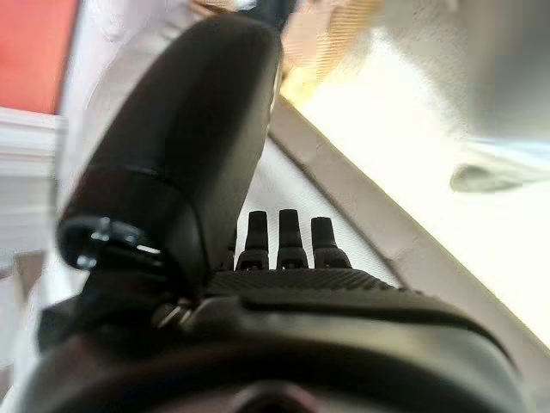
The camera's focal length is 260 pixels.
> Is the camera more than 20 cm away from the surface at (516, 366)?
yes
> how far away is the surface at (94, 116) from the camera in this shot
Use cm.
approximately 59.9 cm
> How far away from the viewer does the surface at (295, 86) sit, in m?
approximately 0.690 m
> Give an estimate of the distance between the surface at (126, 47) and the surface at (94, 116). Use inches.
approximately 7.0 in
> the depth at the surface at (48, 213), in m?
approximately 2.814 m
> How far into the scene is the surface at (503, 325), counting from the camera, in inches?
approximately 13.8 in
